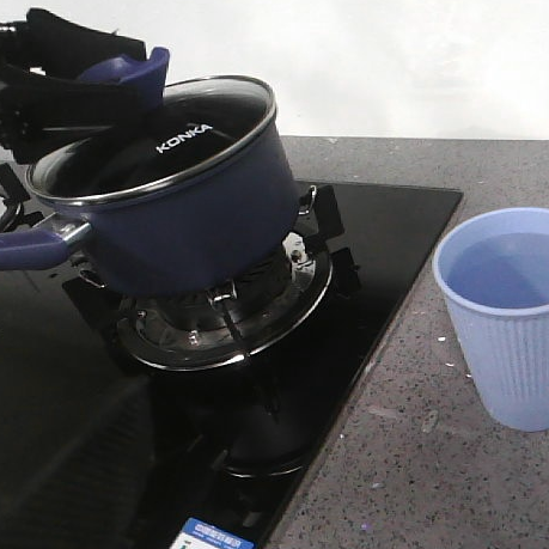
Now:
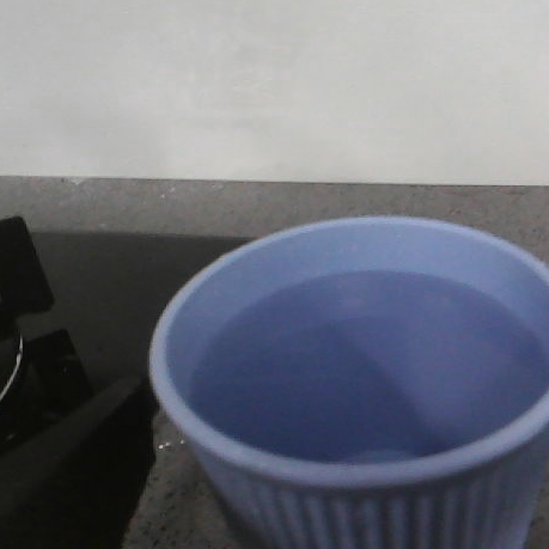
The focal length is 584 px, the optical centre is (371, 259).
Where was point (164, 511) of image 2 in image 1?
[416, 344]
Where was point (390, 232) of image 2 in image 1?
[534, 214]
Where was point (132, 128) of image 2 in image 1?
[370, 104]
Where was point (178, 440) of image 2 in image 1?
[419, 312]
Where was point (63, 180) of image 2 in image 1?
[324, 139]
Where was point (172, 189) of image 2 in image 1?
[397, 146]
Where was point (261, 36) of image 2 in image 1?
[462, 38]
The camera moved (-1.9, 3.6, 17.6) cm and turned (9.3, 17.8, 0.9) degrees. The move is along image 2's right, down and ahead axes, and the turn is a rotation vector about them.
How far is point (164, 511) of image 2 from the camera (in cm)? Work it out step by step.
Same point in image 1: (416, 344)
Lens distortion: small
Without the rotation = (416, 344) rotated by (-9.3, -17.8, -0.9) degrees = (232, 449)
Disparity in x = 232 − 164 = 68 px
Pixels from centre = 232 − 371 = -139 px
Depth = (focal length × move right − pixels from centre × move ahead) ÷ disparity = (584 × (-1.9) − (-139) × 17.6) ÷ 68 = (-1109.6 − (-2446.4)) ÷ 68 = 1336.8 ÷ 68 = 19.7 cm
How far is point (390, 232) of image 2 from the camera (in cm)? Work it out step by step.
Same point in image 1: (534, 214)
Lens distortion: small
Without the rotation = (534, 214) rotated by (-9.3, -17.8, -0.9) degrees = (348, 309)
Disparity in y = 309 − 232 = 77 px
Pixels from centre = 309 − 259 = 50 px
Depth = (focal length × move down − pixels from centre × move ahead) ÷ disparity = (584 × 3.6 − 50 × 17.6) ÷ 77 = (2102.4 − 880) ÷ 77 = 1222.4 ÷ 77 = 15.9 cm
